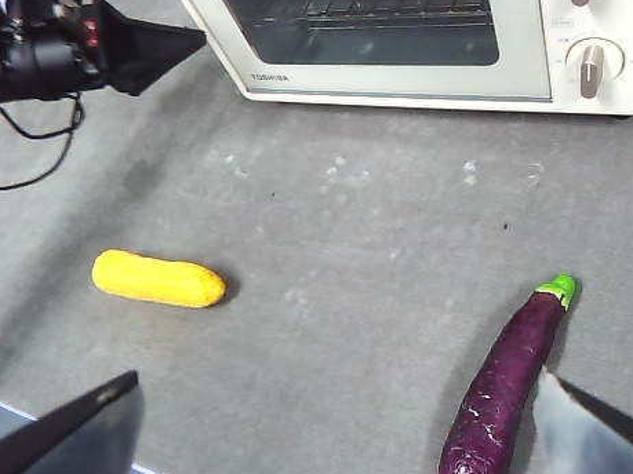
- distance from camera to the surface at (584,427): 11 centimetres
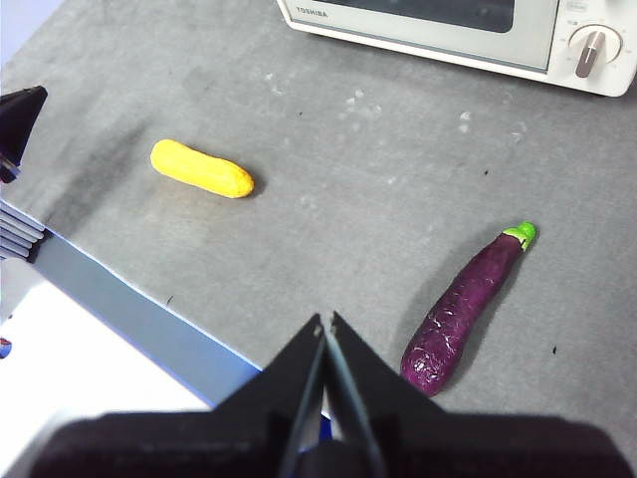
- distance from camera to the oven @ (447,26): 41 centimetres
